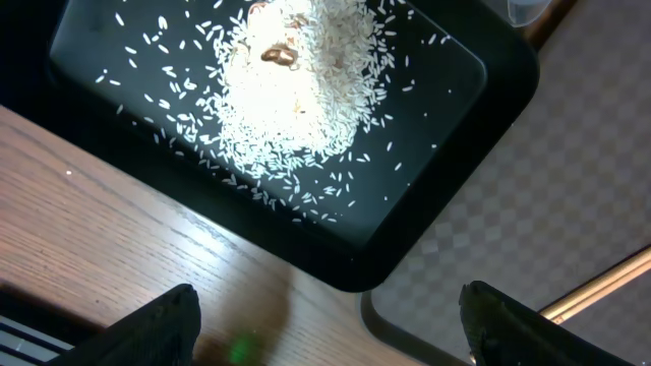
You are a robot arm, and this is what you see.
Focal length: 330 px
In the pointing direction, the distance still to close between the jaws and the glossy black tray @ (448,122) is 0.15 m.
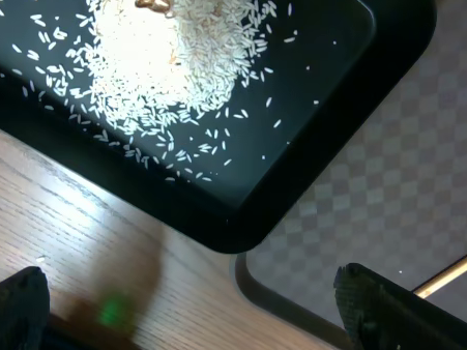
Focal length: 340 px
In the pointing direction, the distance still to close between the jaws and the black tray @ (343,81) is 0.15 m.
